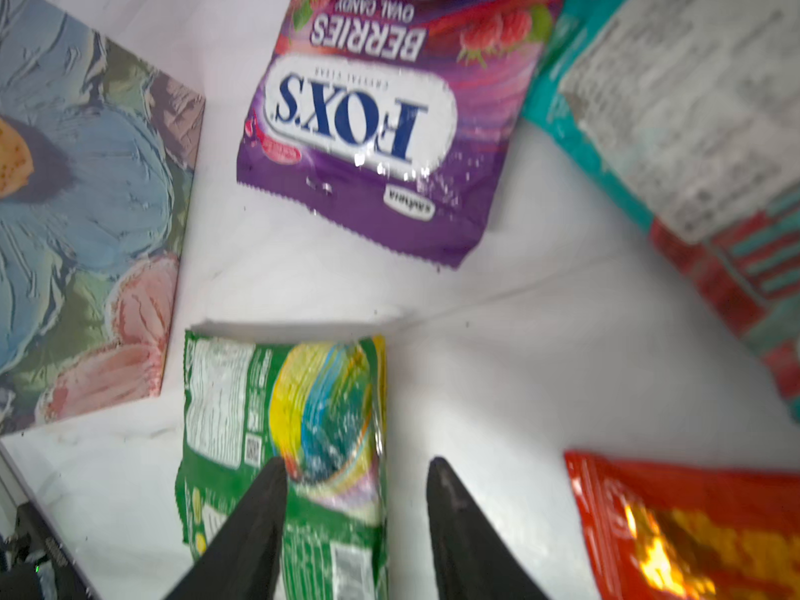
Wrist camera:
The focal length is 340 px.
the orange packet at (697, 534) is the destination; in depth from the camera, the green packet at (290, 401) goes closer
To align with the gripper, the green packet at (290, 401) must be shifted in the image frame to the right.
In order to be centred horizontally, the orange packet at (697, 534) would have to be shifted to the left.
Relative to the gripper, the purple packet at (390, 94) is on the right.
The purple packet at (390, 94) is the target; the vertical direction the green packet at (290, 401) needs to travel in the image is up.
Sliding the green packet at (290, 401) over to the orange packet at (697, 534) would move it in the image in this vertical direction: down.
